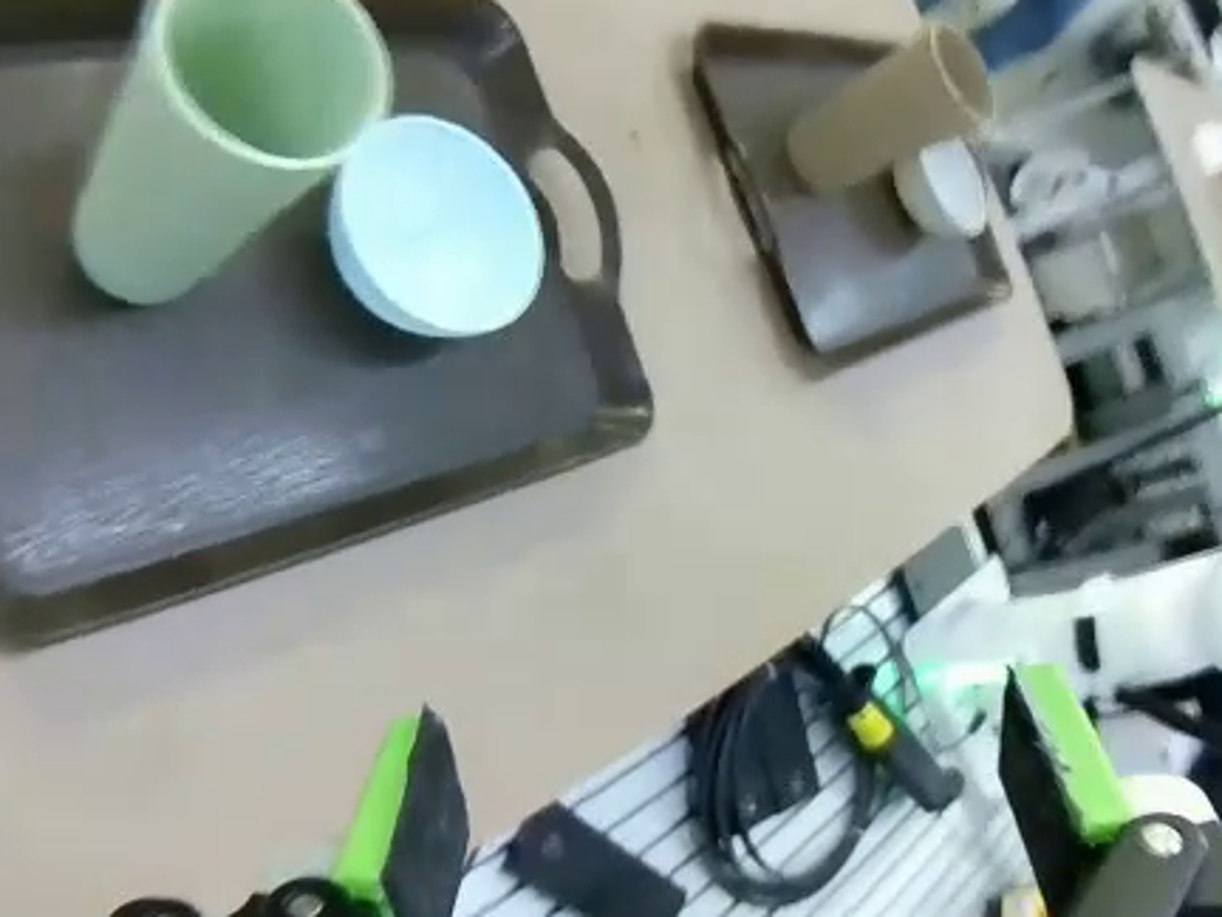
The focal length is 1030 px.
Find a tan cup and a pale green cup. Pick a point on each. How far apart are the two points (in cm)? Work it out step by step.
Tan cup: at (926, 94), depth ≈ 72.4 cm
Pale green cup: at (258, 75), depth ≈ 37.3 cm
Difference in the image plane ≈ 35.7 cm
Depth difference = 72.4 − 37.3 = 35.1 cm
Total distance = √(difference in the image plane² + depth difference²) = √(35.7² + 35.1²) = 50.1 cm
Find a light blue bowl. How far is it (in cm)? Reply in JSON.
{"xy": [434, 222], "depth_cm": 48.1}
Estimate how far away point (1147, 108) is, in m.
1.947
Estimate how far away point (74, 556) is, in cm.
36.2
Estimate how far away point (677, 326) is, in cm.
67.0
